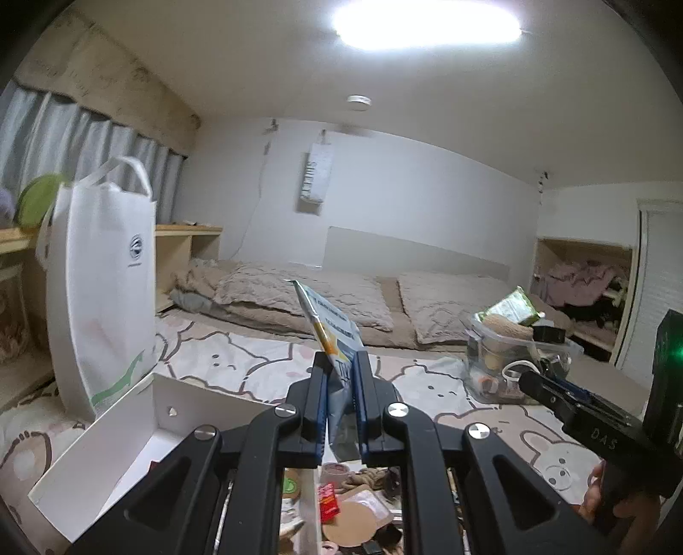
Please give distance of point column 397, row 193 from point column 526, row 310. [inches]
36.6 inches.
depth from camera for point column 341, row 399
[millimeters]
101 millimeters.
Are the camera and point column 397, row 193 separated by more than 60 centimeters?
Yes.
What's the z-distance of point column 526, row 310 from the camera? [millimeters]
586 millimeters.
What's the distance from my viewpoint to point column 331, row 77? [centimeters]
76.1 centimeters.
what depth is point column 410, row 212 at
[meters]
1.316 meters.
